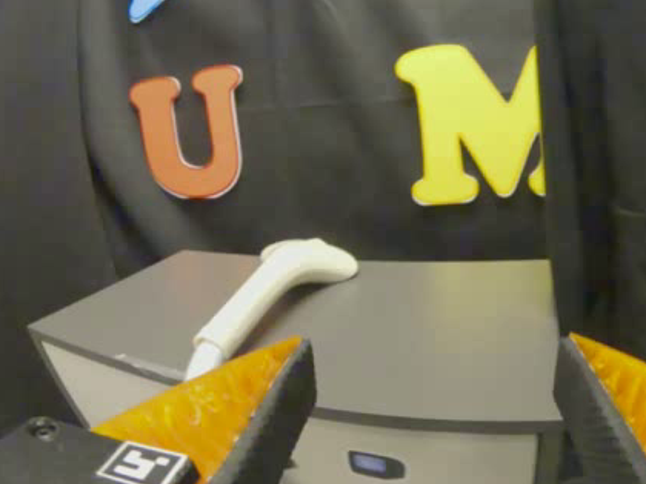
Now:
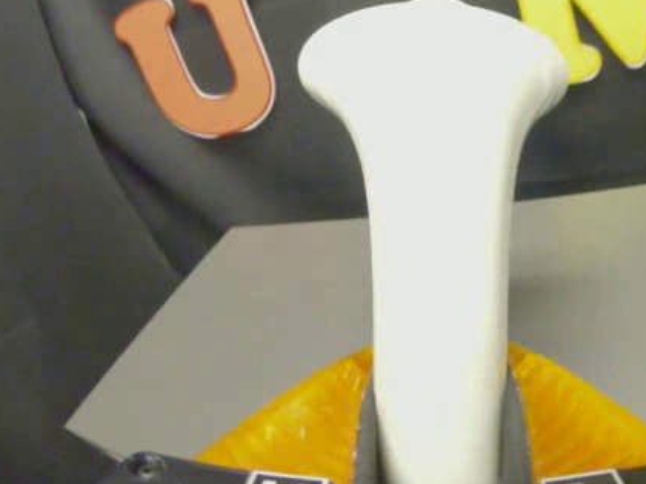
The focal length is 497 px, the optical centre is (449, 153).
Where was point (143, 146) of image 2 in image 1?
[127, 190]
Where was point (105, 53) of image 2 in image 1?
[118, 108]
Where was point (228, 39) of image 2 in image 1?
[214, 125]
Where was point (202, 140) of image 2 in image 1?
[174, 197]
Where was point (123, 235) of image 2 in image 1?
[88, 255]
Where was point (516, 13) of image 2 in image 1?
[419, 145]
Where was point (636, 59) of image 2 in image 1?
[504, 190]
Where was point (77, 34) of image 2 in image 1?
[100, 86]
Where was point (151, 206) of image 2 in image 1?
[118, 237]
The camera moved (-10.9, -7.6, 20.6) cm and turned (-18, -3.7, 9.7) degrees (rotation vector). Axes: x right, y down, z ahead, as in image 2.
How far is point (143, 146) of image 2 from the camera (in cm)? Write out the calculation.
Match in image 1: (127, 190)
Lens distortion: too large to triangulate
Depth by eye ≈ 73.1 cm
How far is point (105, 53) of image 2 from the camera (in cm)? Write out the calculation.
Match in image 1: (118, 108)
Lens distortion: too large to triangulate
Depth by eye ≈ 67.5 cm
